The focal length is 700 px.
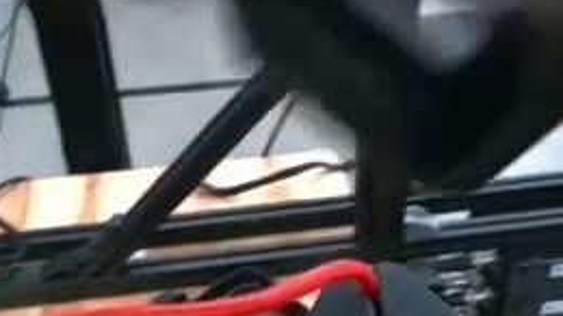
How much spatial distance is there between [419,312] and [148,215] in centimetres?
45.2

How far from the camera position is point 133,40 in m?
2.995

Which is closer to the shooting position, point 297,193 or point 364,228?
point 364,228

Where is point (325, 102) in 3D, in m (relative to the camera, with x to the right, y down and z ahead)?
(0.005, -0.006, 0.076)

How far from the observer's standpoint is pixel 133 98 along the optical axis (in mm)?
2529

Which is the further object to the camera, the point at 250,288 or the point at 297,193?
the point at 297,193

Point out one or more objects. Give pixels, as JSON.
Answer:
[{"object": "red cord", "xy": [286, 291]}]

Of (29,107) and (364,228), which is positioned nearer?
(364,228)

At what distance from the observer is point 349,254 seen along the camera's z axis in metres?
0.564

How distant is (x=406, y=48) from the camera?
7.7 cm

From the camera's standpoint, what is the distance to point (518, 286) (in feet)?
1.940

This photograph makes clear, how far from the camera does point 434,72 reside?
0.076 meters

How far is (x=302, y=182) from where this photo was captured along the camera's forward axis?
2.194 feet

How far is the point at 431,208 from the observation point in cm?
60.6

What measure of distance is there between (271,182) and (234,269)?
13.8 cm

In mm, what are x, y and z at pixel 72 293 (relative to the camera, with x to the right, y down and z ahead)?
(-160, 104, 542)

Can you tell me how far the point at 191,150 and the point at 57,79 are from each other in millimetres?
496

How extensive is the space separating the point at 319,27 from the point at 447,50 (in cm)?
1.4
